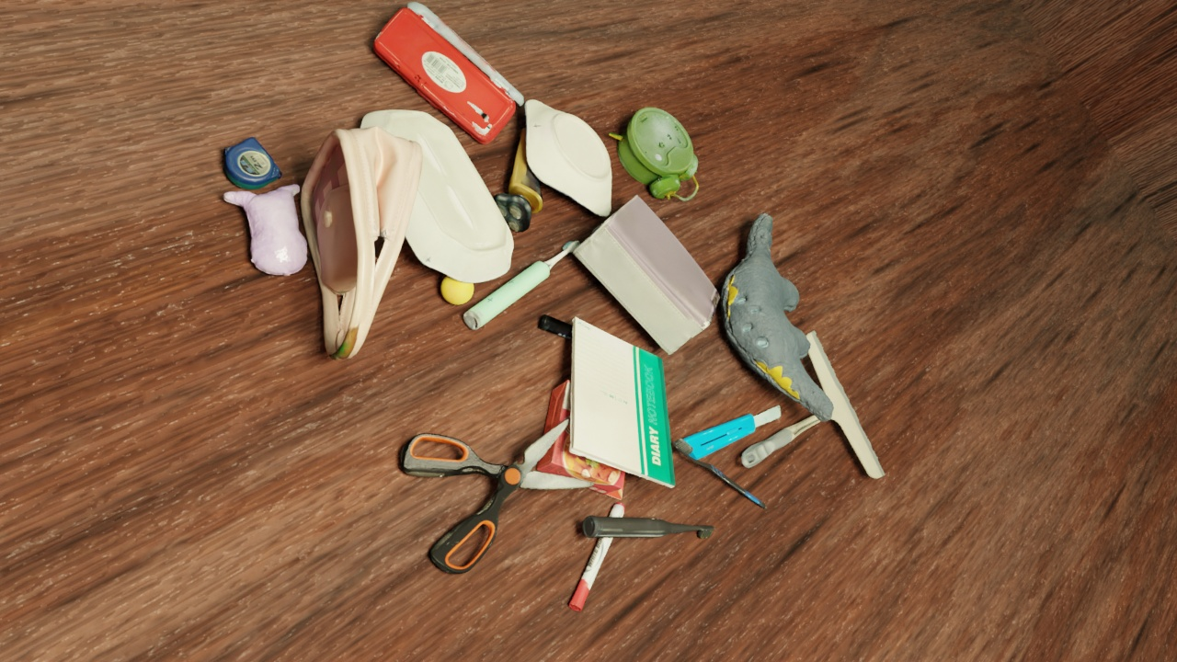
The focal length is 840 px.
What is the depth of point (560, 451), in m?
1.04
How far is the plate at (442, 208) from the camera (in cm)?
105.8
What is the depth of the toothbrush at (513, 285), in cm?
110.8
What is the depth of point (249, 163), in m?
0.95
